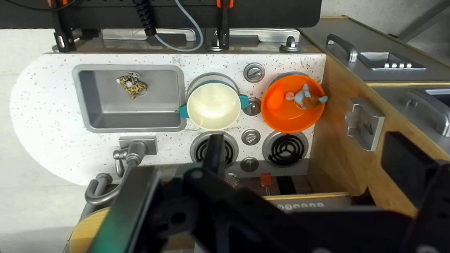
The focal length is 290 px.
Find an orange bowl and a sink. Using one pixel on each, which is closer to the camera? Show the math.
Orange bowl: pixel (293, 119), depth ≈ 73.2 cm
Sink: pixel (132, 119), depth ≈ 81.0 cm
Compare the depths: 73.2 < 81.0
Answer: orange bowl
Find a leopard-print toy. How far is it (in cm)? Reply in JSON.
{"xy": [132, 84], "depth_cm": 79.2}
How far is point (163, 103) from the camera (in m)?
0.818
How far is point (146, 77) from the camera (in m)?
0.785
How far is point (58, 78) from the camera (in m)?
0.700
